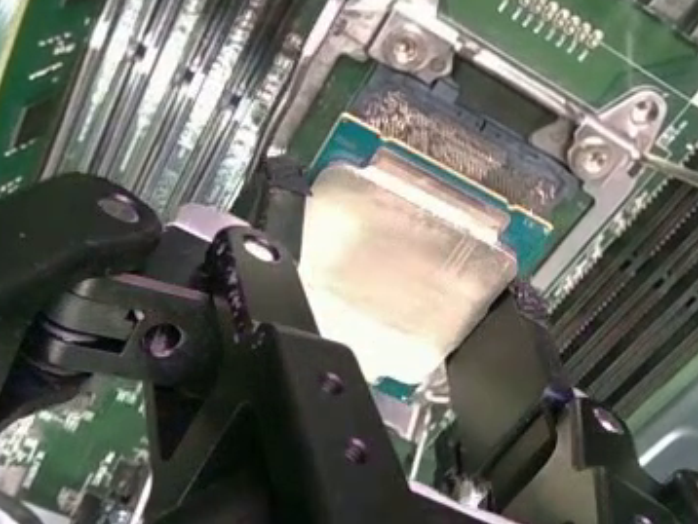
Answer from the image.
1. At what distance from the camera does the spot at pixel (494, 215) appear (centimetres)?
14.3cm
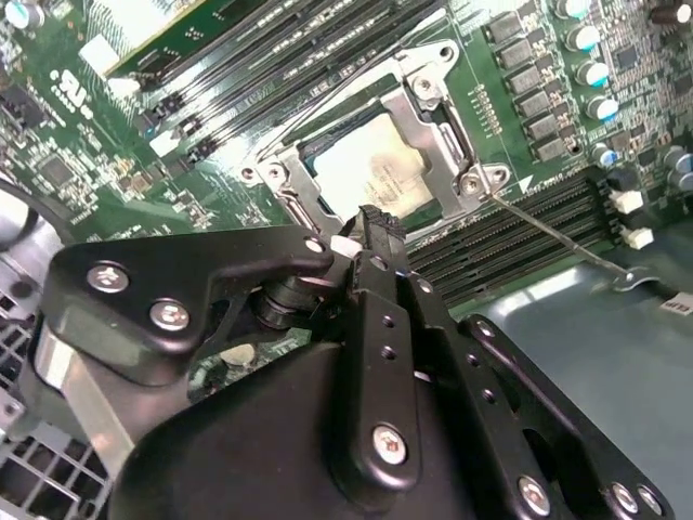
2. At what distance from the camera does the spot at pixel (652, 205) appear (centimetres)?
19.2cm
